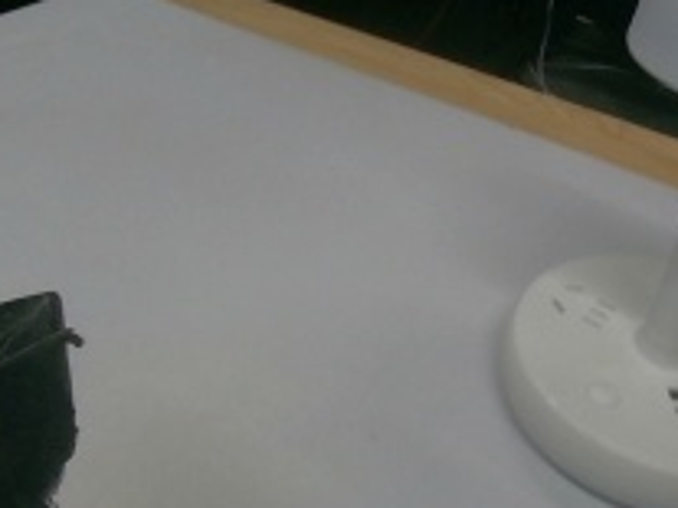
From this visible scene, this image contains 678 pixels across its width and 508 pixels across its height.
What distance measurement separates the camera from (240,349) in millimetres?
302

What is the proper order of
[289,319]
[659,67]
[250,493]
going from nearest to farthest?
[659,67] → [250,493] → [289,319]

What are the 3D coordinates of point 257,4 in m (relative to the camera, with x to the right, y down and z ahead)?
(-0.074, -0.224, 0.649)

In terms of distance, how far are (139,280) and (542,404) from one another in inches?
7.49

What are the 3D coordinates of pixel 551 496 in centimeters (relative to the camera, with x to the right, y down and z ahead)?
(7.6, 8.7, 25.0)

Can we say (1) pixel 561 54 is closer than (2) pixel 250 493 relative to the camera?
No

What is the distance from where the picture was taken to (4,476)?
0.236 feet

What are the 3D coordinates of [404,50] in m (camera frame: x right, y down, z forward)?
(0.054, -0.165, 0.588)

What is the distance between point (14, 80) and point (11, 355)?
1.544 ft

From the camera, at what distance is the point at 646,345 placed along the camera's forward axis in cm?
26.3

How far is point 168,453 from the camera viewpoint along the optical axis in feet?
0.85

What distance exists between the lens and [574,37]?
6.586ft

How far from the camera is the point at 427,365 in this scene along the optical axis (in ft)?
0.98

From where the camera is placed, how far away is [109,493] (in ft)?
0.81

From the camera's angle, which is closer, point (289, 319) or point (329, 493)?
point (329, 493)

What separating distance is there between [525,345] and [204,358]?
130 millimetres

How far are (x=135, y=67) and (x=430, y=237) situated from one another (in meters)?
0.27

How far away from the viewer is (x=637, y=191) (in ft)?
1.32

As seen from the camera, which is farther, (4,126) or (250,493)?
(4,126)

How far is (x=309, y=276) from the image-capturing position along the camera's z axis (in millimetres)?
340

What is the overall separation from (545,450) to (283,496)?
9.6 cm

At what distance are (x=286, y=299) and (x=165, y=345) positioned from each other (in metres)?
0.06

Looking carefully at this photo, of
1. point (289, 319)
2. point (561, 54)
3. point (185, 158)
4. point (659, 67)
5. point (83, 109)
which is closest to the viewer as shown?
point (659, 67)
